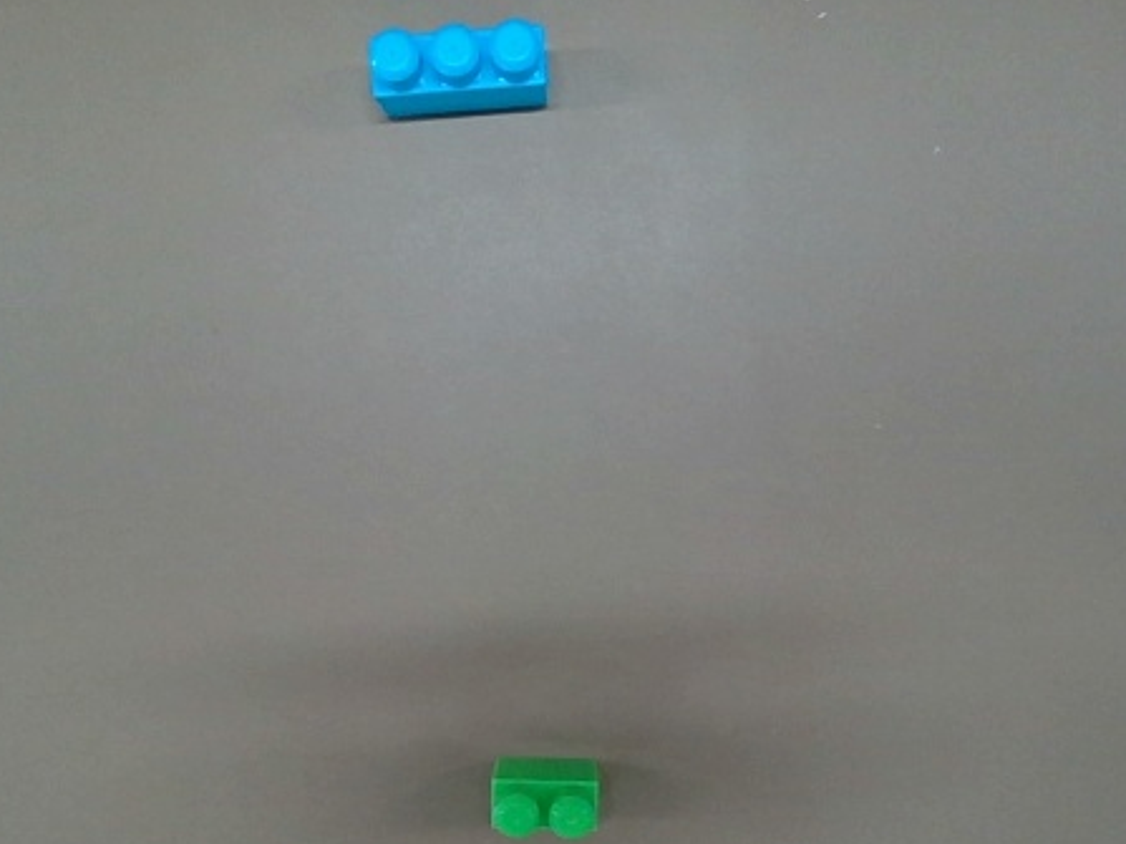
The real width of the blue brick near (454, 71) is roughly 4.8 centimeters.
The longest side of the blue brick near (454, 71) is approximately 9.3 centimeters.
In reality, the green brick near (537, 792) is 4.1 centimeters wide.
